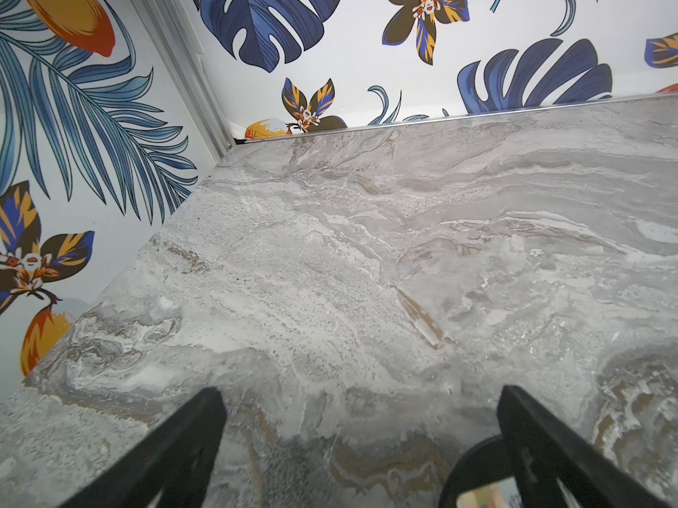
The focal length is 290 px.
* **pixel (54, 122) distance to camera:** 29.9 cm
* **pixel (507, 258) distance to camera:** 20.8 cm
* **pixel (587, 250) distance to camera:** 19.5 cm
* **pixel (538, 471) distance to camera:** 7.9 cm
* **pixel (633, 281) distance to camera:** 17.3 cm
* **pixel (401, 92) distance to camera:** 41.7 cm
